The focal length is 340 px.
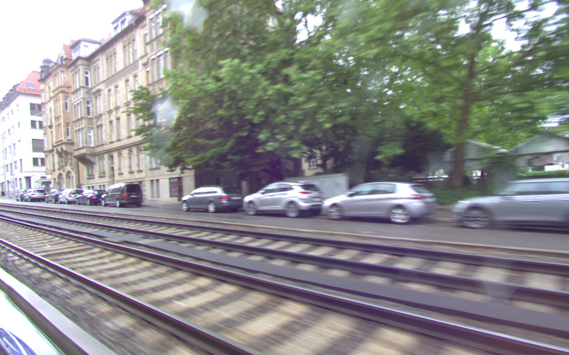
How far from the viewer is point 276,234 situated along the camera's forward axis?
886cm

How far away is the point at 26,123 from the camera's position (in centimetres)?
6623

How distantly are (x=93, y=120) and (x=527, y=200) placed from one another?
149 ft

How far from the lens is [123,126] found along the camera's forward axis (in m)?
36.8

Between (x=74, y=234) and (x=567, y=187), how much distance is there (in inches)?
538

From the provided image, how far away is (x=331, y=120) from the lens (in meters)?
17.1

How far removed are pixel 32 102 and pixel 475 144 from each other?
253ft

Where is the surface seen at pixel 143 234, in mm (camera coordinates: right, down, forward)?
(-3967, 1567, 9605)

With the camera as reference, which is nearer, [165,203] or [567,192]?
[567,192]

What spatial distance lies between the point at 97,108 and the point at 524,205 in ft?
147

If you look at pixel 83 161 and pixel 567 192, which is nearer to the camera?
pixel 567 192

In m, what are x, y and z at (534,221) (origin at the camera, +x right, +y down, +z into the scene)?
(6.72, 1.15, 8.91)

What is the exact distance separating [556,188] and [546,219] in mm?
824

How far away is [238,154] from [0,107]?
291ft

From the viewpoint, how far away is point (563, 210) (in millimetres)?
8463

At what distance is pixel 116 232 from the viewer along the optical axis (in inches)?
394

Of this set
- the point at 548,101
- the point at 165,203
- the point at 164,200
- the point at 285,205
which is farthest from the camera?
the point at 164,200

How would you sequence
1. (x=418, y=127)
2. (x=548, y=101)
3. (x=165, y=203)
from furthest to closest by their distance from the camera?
(x=165, y=203) → (x=418, y=127) → (x=548, y=101)

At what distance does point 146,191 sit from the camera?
33.2m

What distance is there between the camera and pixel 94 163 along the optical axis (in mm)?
42385

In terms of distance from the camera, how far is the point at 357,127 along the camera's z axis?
25.6m

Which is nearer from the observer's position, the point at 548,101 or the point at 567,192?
the point at 567,192

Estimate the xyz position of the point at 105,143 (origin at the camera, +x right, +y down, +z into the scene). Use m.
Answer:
(-20.70, -3.82, 39.94)
